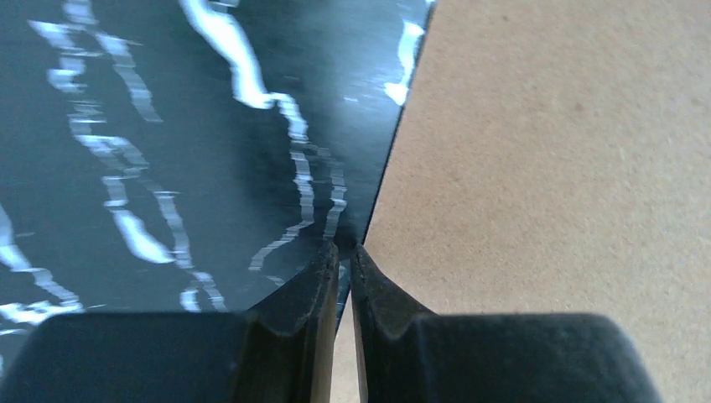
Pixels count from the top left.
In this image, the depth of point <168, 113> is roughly 0.108 metres.
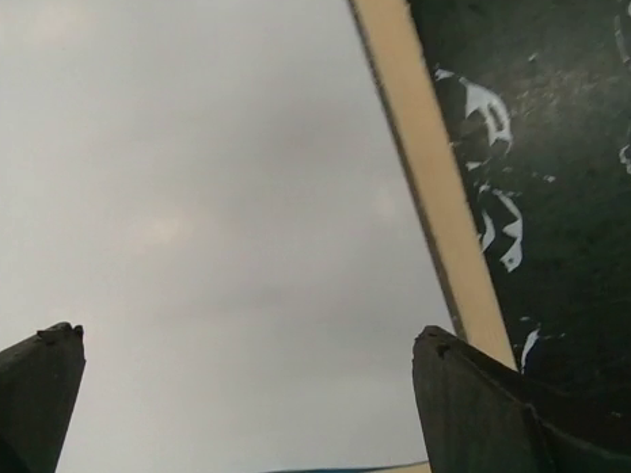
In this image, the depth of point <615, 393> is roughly 0.270 metres.
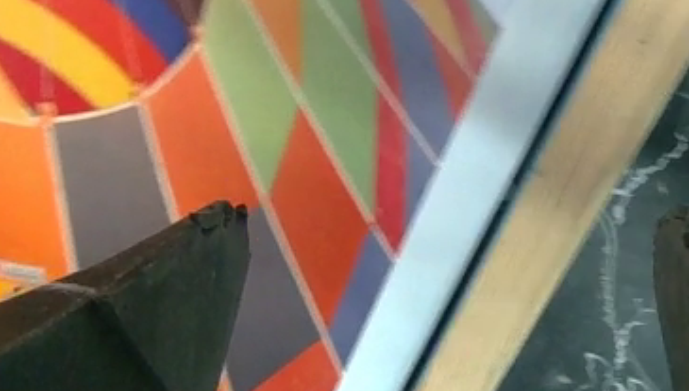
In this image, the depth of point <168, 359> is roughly 0.119 metres.
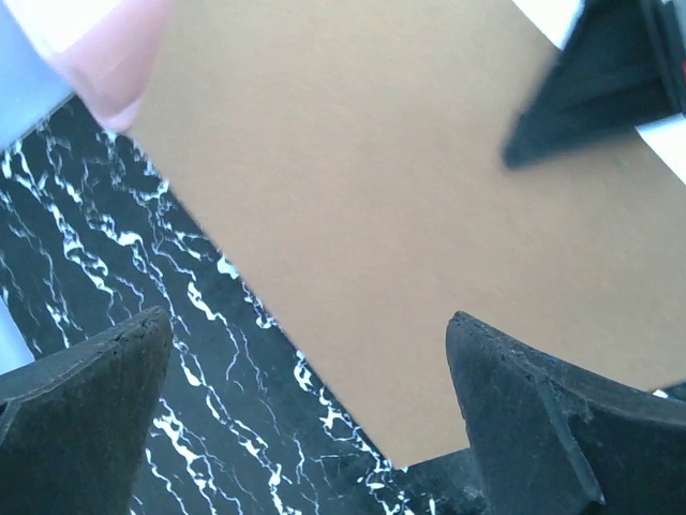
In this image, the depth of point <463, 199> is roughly 0.282 metres.
